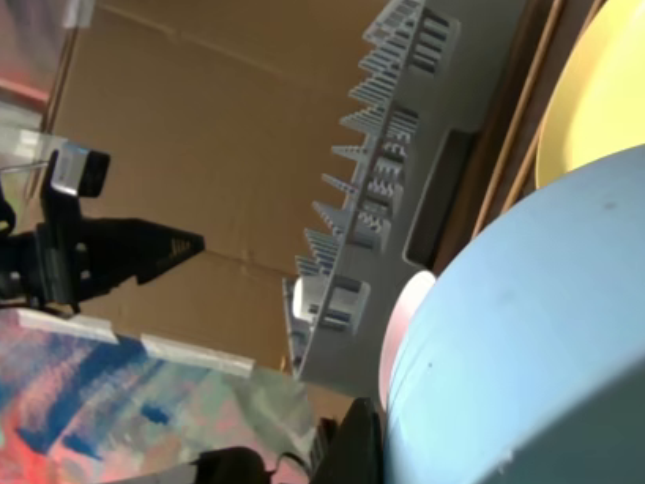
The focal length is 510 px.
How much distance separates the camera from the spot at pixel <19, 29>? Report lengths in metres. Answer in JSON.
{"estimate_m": 1.012}

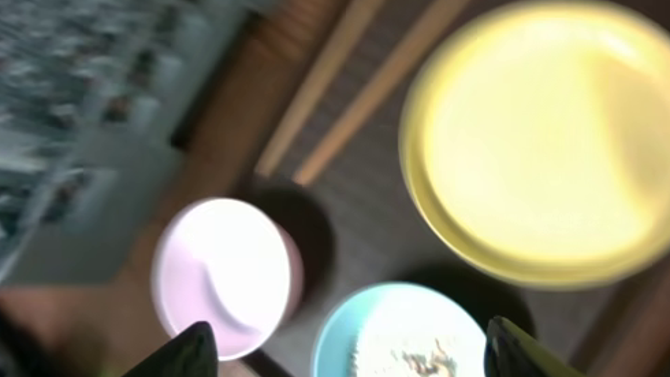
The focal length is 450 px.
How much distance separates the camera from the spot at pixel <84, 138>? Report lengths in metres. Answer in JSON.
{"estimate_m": 0.344}

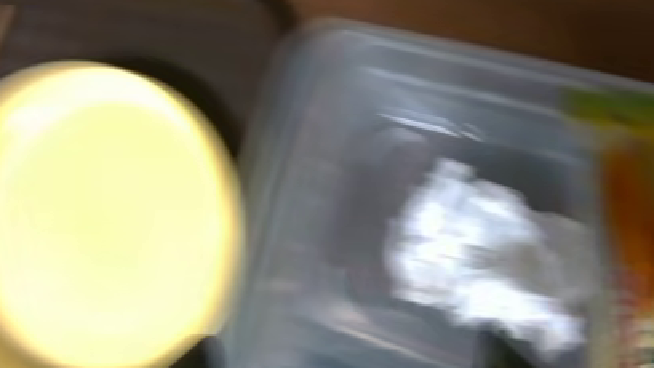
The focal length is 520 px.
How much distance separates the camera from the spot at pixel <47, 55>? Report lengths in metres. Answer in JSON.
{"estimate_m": 0.315}

